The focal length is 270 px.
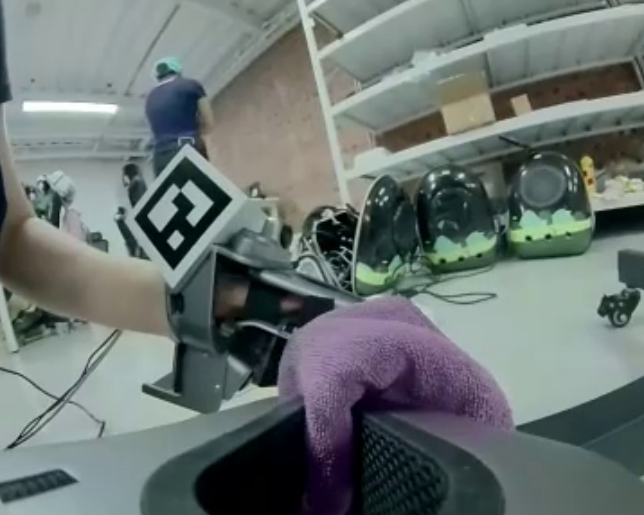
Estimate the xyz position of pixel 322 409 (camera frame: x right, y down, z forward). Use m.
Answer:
(0.000, 0.053, 0.087)

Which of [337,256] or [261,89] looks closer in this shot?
[337,256]

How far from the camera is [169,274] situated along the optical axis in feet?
0.467

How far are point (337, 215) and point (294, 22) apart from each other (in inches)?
105.11

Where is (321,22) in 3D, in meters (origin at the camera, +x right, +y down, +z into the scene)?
(-0.024, -1.776, 1.699)

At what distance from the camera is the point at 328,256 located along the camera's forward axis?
101.7 centimetres

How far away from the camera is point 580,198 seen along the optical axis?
731 millimetres

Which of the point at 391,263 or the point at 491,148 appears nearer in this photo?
the point at 391,263

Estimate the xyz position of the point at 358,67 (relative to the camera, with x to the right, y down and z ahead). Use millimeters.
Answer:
(261, -1411, 1780)

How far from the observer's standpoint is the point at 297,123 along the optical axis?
259.9 centimetres

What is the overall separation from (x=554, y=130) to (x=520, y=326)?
1.494m

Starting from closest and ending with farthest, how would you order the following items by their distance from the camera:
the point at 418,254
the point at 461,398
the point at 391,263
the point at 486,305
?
the point at 461,398 < the point at 486,305 < the point at 391,263 < the point at 418,254

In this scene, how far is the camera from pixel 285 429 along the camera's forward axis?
0.263 feet

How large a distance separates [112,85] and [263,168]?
260.3cm

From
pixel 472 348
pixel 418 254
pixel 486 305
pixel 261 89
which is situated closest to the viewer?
pixel 472 348

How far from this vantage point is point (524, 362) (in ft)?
1.049

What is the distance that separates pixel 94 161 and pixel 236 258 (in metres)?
6.027

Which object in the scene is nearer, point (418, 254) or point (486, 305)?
point (486, 305)

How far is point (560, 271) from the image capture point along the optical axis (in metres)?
0.671

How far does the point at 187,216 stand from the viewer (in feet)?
0.484

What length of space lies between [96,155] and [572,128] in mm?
6259

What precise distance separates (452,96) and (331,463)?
4.885 ft

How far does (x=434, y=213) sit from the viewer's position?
97.4 cm
